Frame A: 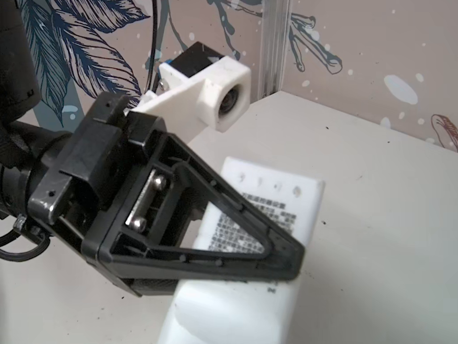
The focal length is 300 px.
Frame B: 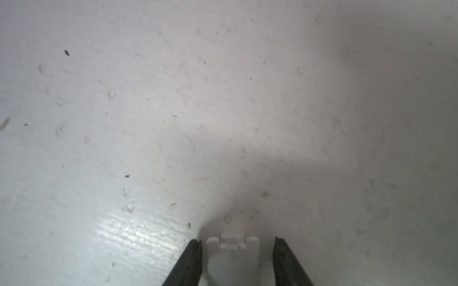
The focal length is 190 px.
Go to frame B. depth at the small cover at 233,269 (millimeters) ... 91
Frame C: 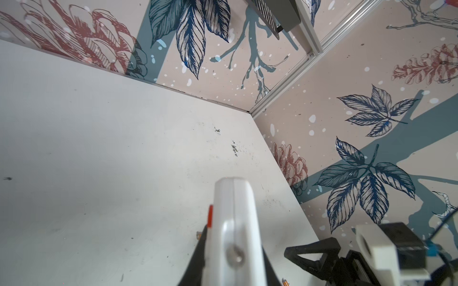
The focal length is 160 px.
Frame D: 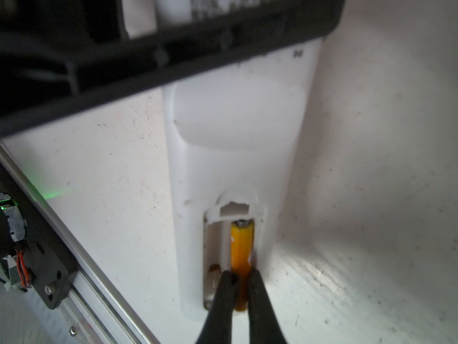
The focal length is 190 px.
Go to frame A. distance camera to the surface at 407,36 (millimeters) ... 594
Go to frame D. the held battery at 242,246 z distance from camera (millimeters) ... 82
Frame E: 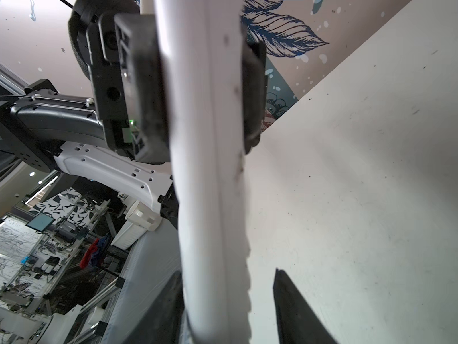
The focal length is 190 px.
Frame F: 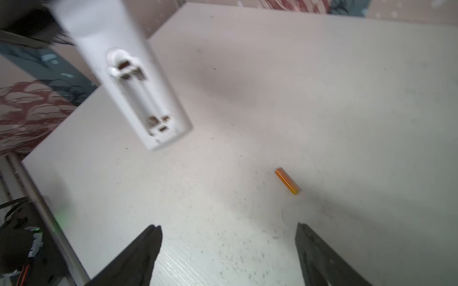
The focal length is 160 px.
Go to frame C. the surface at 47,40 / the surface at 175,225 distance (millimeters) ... 455
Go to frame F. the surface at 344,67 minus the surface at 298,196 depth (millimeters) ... 87
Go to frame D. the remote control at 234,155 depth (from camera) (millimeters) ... 66
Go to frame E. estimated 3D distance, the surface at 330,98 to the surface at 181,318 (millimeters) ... 479
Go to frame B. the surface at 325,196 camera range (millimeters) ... 97
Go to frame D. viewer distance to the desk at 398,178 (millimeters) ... 89
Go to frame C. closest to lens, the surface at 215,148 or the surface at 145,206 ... surface at 145,206
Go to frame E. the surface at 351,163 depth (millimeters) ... 299
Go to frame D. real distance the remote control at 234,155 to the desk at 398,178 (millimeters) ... 84
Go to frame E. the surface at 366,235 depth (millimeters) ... 228
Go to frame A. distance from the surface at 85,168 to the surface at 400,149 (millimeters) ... 552
